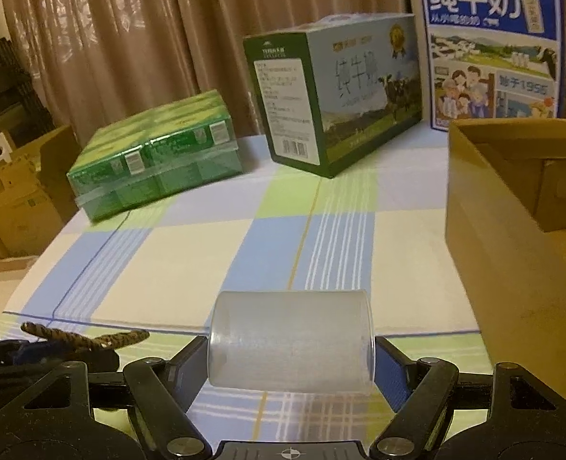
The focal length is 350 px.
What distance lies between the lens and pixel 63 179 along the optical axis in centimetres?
105.5

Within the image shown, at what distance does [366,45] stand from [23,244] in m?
1.293

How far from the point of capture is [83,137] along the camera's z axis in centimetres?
161.2

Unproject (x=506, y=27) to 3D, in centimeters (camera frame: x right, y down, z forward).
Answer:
(30.7, -29.1, 37.0)

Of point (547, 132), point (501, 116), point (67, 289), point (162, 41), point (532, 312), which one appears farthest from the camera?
point (162, 41)

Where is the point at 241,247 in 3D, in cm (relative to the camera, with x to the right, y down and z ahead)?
(-4.6, 1.9, 39.9)

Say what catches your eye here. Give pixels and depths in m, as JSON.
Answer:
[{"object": "open brown cardboard box", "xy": [526, 252], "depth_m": 0.156}, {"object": "frosted translucent plastic cup", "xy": [291, 340], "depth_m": 0.131}]

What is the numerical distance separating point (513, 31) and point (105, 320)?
63.0 centimetres

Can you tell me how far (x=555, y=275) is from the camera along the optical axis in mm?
126

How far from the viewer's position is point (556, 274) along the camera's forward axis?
12.5cm

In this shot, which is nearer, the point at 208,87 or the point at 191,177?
the point at 191,177

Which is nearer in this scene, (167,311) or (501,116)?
(167,311)

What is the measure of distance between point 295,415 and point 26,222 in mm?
1229

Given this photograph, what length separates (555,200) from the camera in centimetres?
28.9

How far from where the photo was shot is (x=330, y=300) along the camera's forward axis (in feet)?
0.468

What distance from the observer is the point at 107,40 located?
1329 millimetres

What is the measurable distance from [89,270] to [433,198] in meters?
0.447

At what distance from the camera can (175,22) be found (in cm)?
124.4
